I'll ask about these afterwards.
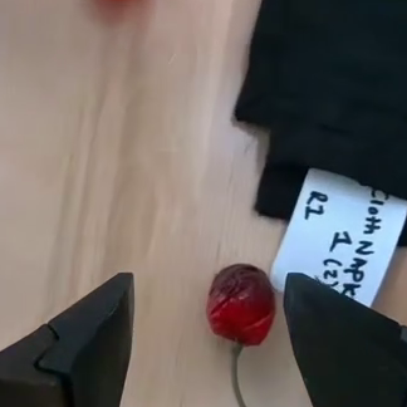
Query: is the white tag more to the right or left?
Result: Right
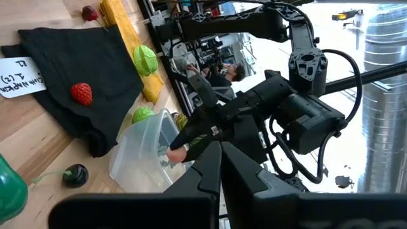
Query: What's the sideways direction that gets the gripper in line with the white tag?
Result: Left
